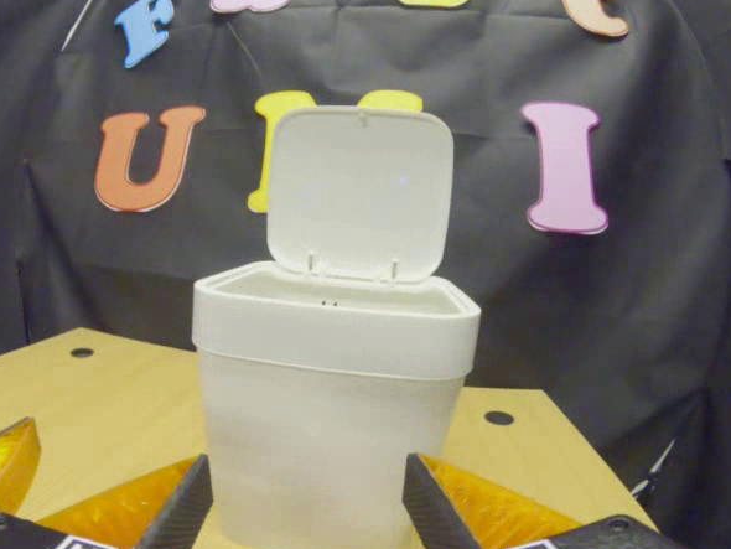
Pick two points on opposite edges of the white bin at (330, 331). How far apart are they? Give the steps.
Actual size ≈ 18.4 cm
Edges: (192, 323), (475, 343)
Size in pixels = √((475 − 192)² + (343 − 323)²) = 284 px
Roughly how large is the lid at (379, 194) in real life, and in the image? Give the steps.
Actual size ≈ 19.0 cm
Edges: (269, 186), (450, 200)
Size in pixels = √((450 − 269)² + (200 − 186)²) = 182 px
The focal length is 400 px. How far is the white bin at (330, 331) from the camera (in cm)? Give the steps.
Distance from the camera = focal length × actual size ÷ size in pixels = 400 × 18.4 ÷ 284 = 25.9 cm
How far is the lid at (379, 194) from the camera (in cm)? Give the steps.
Distance from the camera = focal length × actual size ÷ size in pixels = 400 × 19.0 ÷ 182 = 41.8 cm
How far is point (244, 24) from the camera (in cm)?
74.5
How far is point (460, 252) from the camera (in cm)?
70.6
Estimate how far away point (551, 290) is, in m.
0.664
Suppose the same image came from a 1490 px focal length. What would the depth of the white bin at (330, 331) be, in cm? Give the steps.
Distance from the camera = focal length × actual size ÷ size in pixels = 1490 × 18.4 ÷ 284 = 96.5 cm
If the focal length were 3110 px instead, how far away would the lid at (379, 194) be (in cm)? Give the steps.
Distance from the camera = focal length × actual size ÷ size in pixels = 3110 × 19.0 ÷ 182 = 324.7 cm
